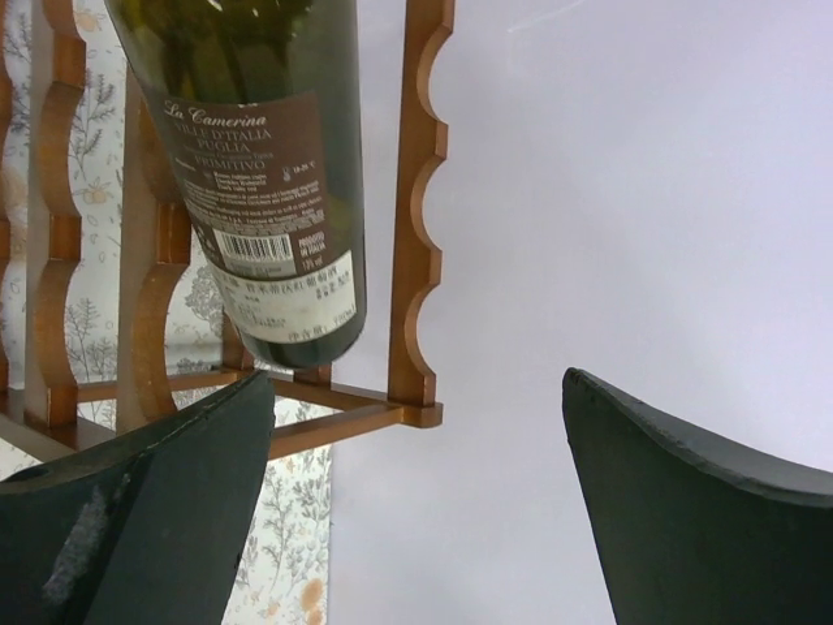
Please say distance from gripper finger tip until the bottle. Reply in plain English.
The fingertips are 10.2 centimeters from the bottle.
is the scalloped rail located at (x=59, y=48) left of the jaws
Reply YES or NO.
YES
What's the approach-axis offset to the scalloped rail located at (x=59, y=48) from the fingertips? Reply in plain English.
20.6 centimeters in the pointing direction.
